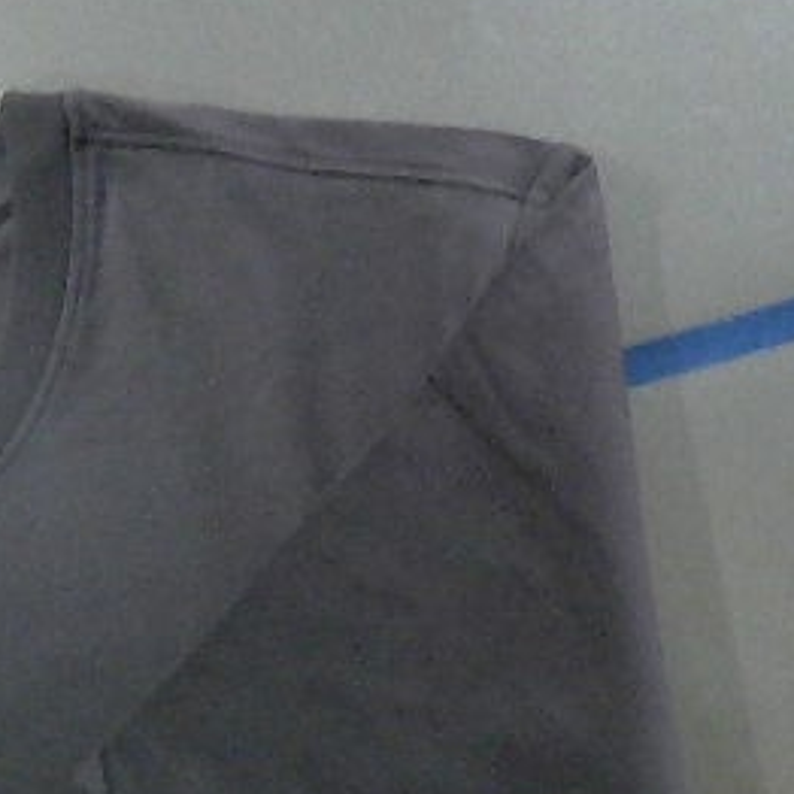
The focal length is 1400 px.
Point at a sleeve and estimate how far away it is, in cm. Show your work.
Pixel: (401, 780)
Edges: (173, 674), (649, 600)
Span in the image = sqrt((649 - 173)^2 + (674 - 600)^2) = 482 px
Actual span ≈ 12.1 cm
Distance from the camera = focal length * actual span / span in the image = 1400 * 12.1 / 482 = 35.1 cm
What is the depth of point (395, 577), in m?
0.341
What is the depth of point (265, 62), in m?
0.365
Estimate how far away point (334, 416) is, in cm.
34.9
